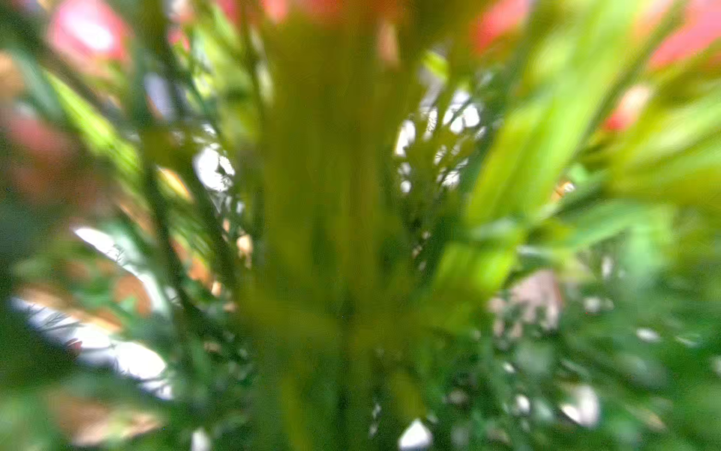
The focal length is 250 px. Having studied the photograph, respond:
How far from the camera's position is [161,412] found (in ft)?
0.378

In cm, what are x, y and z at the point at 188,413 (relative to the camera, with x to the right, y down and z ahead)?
(-4.7, 4.9, 6.9)

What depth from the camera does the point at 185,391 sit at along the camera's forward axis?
0.121 meters

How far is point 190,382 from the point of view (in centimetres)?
12.3

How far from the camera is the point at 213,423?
8.3cm

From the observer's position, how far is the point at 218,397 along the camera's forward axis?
8.3 centimetres

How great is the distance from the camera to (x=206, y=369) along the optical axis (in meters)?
0.122

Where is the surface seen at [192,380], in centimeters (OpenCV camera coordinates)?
(-8.1, 7.1, 12.2)

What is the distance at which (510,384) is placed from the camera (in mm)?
79

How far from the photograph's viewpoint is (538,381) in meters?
0.140

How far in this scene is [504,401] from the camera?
0.082 m

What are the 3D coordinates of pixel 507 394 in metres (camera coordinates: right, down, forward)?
(0.047, 0.050, 0.080)
